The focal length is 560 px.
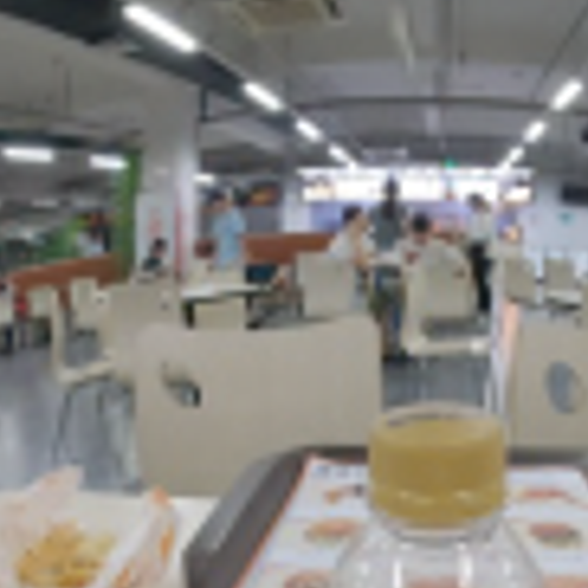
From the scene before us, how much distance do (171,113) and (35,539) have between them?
7.260m

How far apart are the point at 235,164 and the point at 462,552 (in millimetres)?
8230

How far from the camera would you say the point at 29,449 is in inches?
113.24

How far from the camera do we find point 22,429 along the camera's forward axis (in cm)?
330.2

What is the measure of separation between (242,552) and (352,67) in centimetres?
673.7

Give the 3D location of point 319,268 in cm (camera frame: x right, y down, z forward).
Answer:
(16.4, -17.7, 381.7)

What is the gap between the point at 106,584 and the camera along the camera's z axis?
28.7cm

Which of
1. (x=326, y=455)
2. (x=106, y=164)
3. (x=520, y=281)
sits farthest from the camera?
(x=106, y=164)

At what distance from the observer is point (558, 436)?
619 millimetres

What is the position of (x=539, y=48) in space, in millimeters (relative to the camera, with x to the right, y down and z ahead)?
(2377, -2886, 5387)

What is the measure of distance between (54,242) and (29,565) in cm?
784.5

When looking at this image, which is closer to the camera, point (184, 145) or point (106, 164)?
point (184, 145)

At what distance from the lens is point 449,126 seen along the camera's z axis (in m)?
7.481

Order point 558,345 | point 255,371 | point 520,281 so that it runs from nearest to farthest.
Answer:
point 558,345
point 255,371
point 520,281

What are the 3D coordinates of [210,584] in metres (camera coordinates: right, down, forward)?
(-0.061, 0.177, 0.323)

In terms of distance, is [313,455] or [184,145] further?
[184,145]

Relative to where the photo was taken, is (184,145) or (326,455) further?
(184,145)

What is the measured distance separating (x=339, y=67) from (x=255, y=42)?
3.834 ft

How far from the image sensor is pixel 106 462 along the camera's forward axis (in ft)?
8.544

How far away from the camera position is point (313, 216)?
7.804 metres

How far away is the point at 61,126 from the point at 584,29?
6228 mm

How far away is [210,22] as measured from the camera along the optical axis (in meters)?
4.903

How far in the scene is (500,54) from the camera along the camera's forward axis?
18.893ft
